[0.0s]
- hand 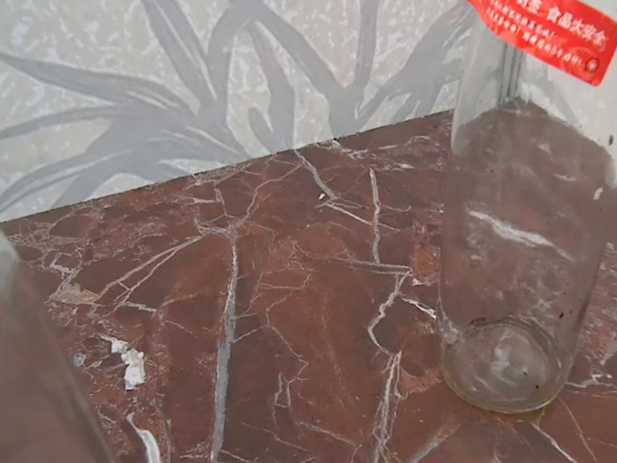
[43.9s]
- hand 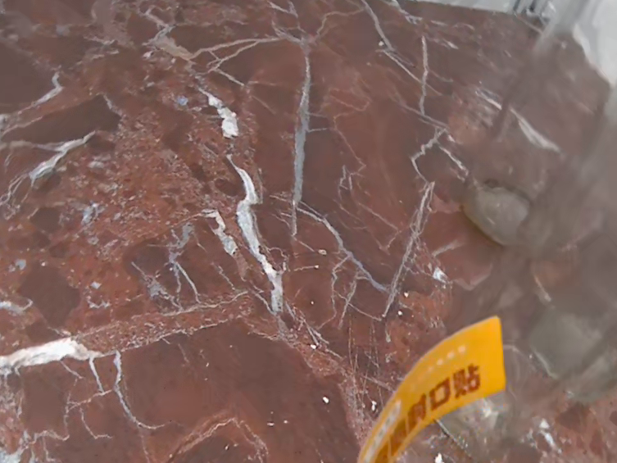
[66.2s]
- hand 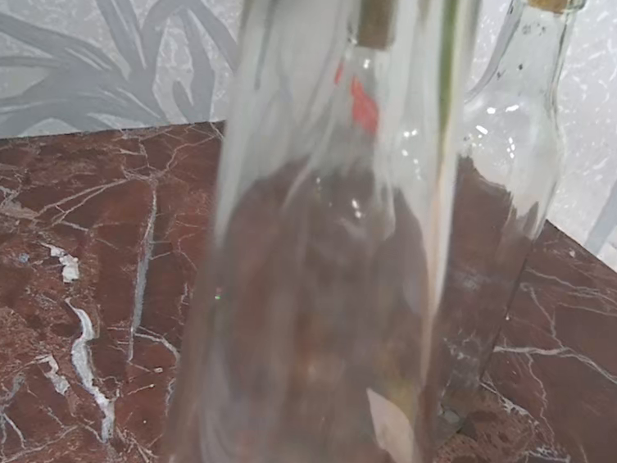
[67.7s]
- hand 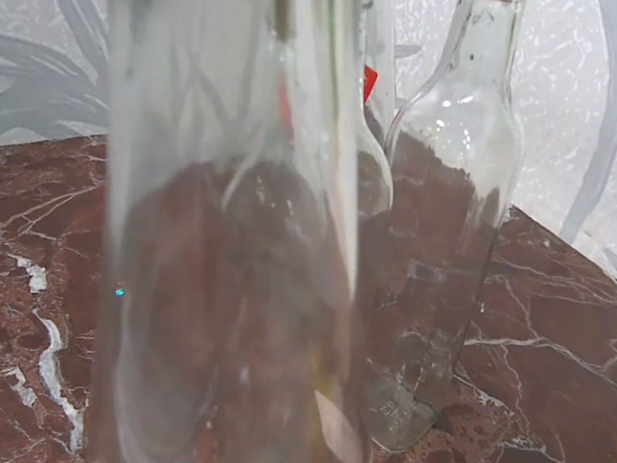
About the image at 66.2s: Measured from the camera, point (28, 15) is 61.6 centimetres away.
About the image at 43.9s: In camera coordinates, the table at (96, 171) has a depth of 35.4 centimetres.
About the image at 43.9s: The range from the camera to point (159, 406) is 26.0 centimetres.
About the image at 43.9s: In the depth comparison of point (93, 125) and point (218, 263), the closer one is point (218, 263).
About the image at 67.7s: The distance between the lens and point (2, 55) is 62.6 centimetres.
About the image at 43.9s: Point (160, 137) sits 38.7 centimetres from the camera.
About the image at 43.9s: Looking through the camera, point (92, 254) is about 31.0 centimetres away.
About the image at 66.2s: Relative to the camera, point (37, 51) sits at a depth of 63.4 centimetres.
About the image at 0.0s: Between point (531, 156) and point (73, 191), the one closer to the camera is point (531, 156).
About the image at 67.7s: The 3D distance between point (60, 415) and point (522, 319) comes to 34.7 centimetres.
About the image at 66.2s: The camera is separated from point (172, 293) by 43.0 centimetres.
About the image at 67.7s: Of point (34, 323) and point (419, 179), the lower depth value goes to point (419, 179).
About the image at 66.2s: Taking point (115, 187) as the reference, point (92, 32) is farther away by 10.4 centimetres.
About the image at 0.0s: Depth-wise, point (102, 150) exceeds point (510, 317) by 31.7 centimetres.
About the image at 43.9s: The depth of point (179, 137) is 39.2 centimetres.
